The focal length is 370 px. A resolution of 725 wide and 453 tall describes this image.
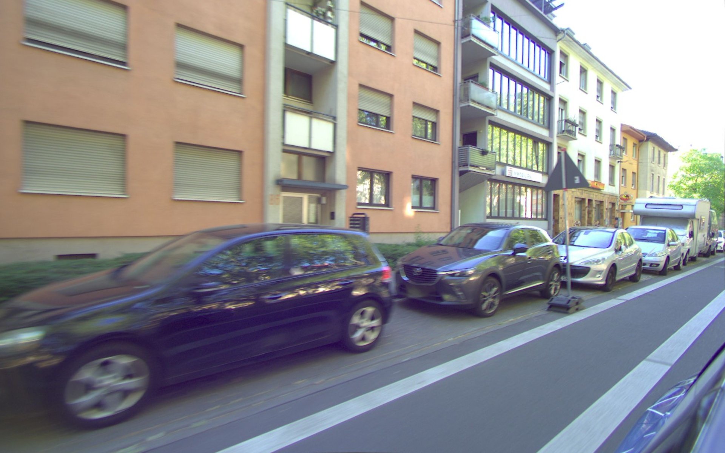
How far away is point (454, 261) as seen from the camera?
6095mm

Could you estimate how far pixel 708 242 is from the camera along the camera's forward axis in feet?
61.0

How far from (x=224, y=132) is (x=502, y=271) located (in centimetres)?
782

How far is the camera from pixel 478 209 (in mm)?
18778

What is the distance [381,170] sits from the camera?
46.9 feet

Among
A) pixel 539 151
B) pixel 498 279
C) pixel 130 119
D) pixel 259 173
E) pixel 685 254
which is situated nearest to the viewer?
pixel 498 279

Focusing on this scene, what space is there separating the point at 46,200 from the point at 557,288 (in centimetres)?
1088

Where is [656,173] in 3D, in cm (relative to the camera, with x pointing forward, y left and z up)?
(3802, -3030, 471)

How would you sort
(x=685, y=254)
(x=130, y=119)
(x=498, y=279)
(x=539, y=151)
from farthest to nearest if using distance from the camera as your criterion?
(x=539, y=151)
(x=685, y=254)
(x=130, y=119)
(x=498, y=279)

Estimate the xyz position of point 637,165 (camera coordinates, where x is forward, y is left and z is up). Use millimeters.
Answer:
(36220, -27053, 5242)

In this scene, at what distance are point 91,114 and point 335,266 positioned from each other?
7445mm

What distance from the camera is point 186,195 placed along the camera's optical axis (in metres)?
9.73

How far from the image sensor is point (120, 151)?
8.76m

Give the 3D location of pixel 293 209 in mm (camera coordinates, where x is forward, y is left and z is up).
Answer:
(11983, 2059, 381)

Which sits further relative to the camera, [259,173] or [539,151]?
[539,151]

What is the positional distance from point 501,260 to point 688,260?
49.7 ft

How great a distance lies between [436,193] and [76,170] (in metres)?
12.6

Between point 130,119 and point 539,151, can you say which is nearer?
point 130,119

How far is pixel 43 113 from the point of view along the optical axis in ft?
25.4

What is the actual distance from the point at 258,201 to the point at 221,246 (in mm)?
7570

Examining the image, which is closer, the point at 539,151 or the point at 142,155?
the point at 142,155

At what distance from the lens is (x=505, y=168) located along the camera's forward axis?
2013cm

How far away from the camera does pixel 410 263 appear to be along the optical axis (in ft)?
21.5
